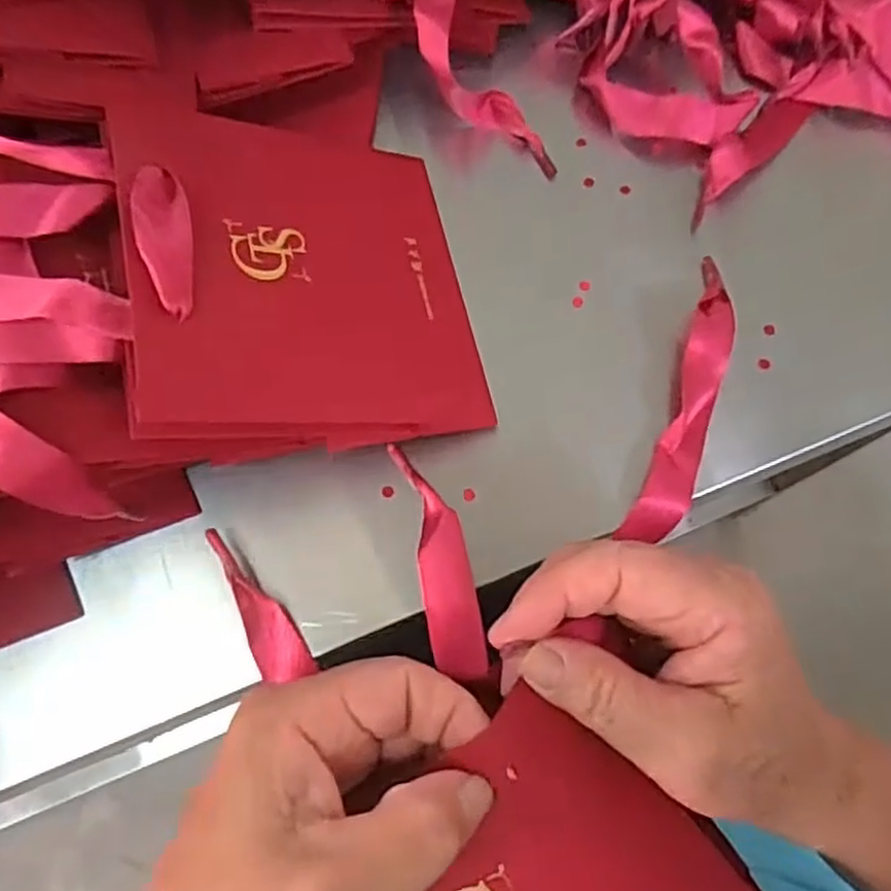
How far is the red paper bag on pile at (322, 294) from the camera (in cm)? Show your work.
Edge pixels: (109, 113), (493, 424)
Actual size ≈ 19.6 cm
Apparent size = √((493 − 109)² + (424 − 113)²) = 494 px
Focal length ≈ 720 px
Distance from the camera = focal length × actual size ÷ apparent size = 720 × 19.6 ÷ 494 = 28.6 cm
